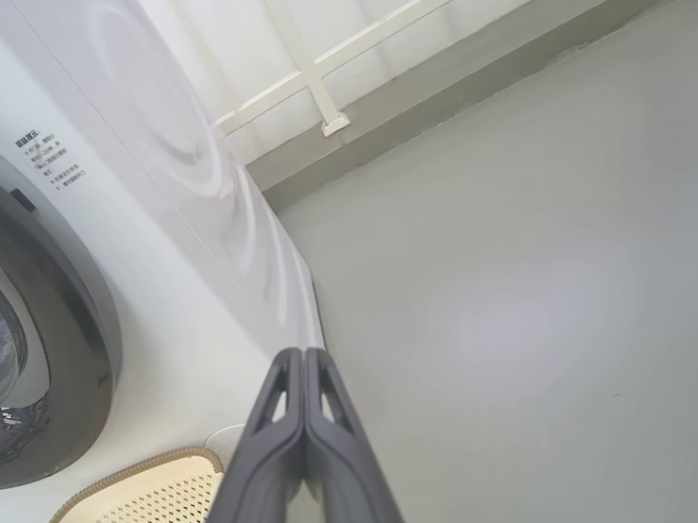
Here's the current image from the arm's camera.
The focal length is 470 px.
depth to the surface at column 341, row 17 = 125.6 cm
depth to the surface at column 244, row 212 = 69.2 cm
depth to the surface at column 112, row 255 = 40.0 cm
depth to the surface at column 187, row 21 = 117.8 cm
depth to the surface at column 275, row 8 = 116.9 cm
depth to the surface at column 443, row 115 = 124.6 cm
